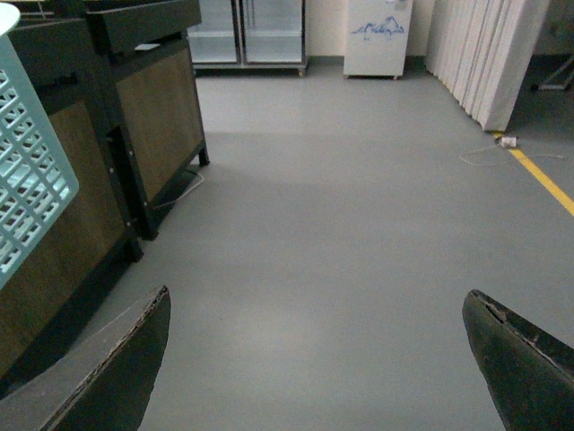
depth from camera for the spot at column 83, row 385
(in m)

0.064

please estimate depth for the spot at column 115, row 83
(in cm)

99.7

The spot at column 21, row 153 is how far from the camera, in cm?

34.0

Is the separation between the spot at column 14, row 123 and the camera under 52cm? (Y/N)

Y

